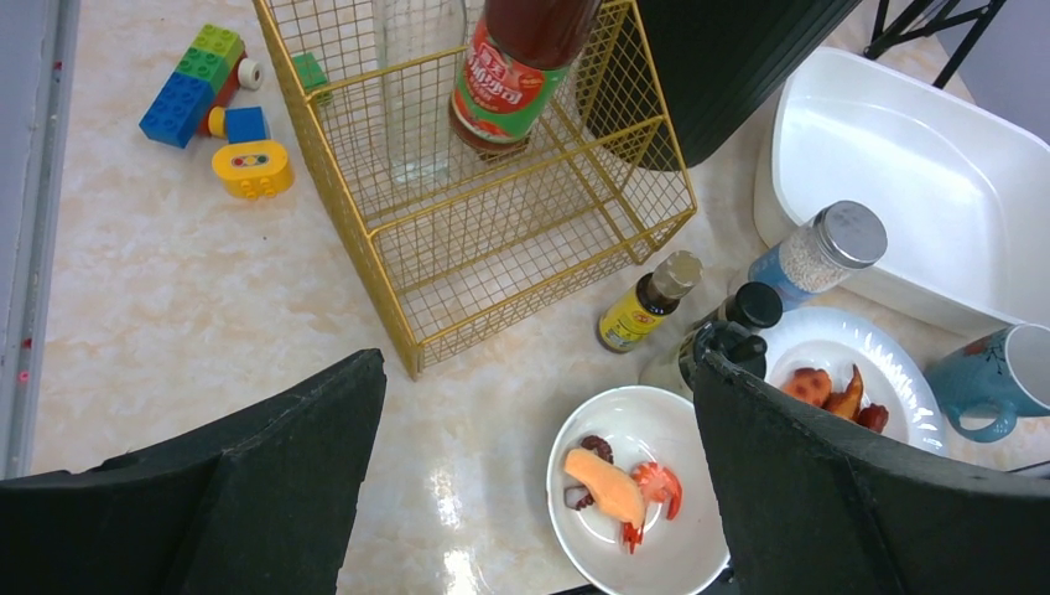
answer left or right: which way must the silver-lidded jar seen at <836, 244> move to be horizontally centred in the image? Left
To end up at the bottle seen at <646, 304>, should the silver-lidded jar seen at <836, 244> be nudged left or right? Left
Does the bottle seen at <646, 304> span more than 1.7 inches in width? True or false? False
